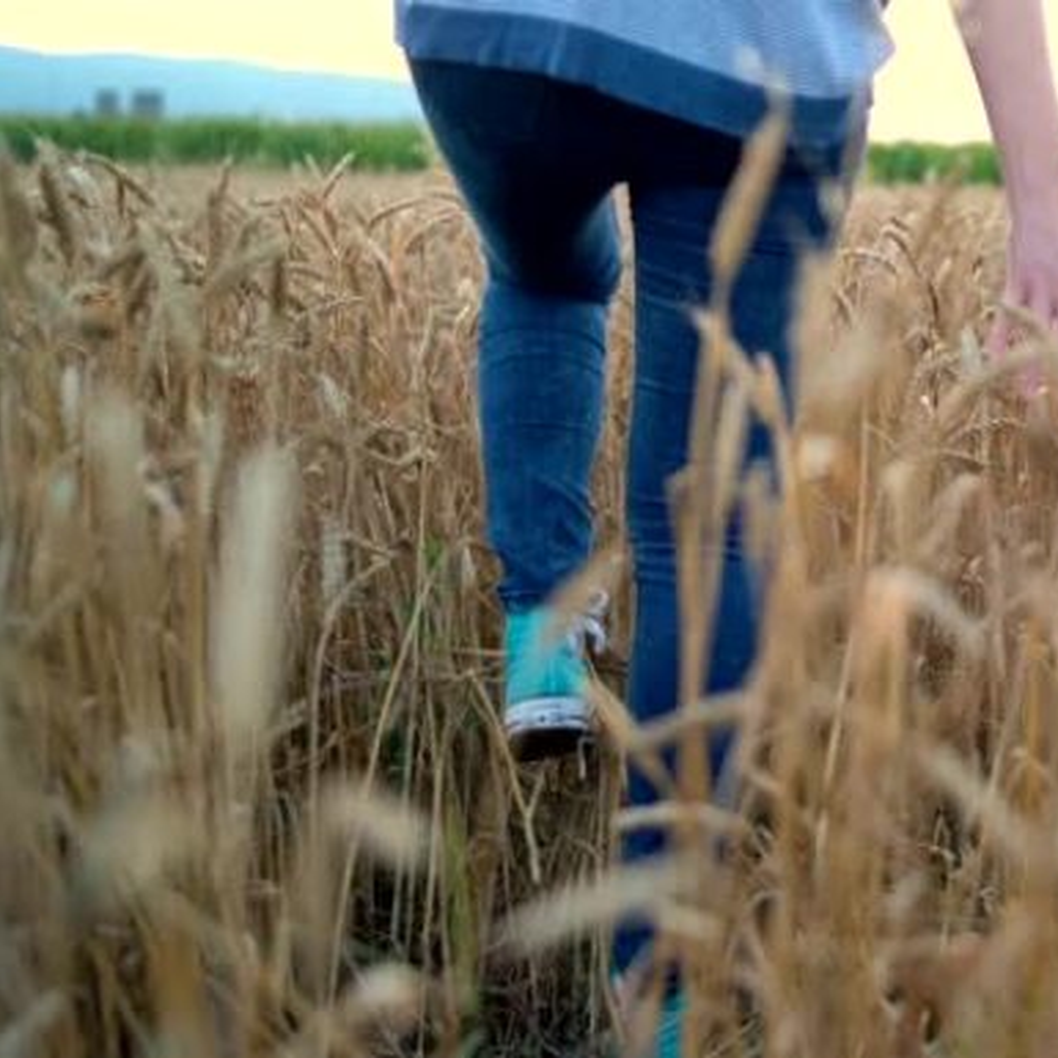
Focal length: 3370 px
The teal sneaker seen at (548, 680) is how far from the camera? No need to be exact. Don't use digits. eleven feet
What's the range from the camera to pixel (12, 364)? No need to be exact. Don't use digits. nine feet
What's the range from the camera to pixel (685, 23)? No need to be exact. Don't use digits. ten feet
